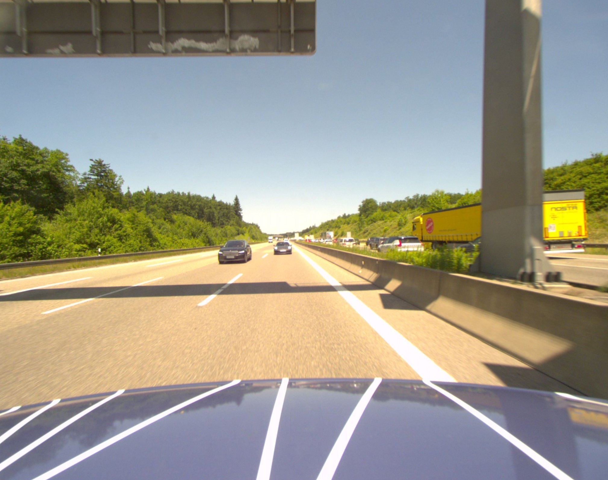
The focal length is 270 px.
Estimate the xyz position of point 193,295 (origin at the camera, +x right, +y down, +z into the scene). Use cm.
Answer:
(-345, 173, 822)

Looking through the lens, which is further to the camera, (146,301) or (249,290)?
(249,290)

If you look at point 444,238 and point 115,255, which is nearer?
point 115,255

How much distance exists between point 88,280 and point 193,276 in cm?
500

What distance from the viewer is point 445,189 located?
200 feet

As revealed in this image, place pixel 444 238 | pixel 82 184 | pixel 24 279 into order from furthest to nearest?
1. pixel 82 184
2. pixel 444 238
3. pixel 24 279

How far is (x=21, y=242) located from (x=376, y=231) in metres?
72.7

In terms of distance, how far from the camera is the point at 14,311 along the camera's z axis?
665 centimetres

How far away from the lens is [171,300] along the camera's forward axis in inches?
305

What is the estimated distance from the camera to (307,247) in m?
37.0

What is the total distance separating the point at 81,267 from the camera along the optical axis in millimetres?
17747

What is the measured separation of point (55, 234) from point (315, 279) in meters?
24.0

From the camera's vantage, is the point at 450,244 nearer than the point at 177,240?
Yes

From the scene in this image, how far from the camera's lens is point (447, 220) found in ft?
83.7

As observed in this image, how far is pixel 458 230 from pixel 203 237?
48.1 m

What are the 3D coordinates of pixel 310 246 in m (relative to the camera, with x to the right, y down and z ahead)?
(0.66, 0.80, 34.14)

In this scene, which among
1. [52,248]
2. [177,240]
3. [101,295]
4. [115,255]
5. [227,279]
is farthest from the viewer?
[177,240]

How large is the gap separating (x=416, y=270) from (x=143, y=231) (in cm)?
3550

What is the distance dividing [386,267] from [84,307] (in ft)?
27.6

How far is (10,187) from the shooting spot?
36.6 m

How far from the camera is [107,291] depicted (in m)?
9.40

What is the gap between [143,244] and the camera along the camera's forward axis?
32051 mm

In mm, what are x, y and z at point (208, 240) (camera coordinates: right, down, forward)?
(-20890, 49, 58134)
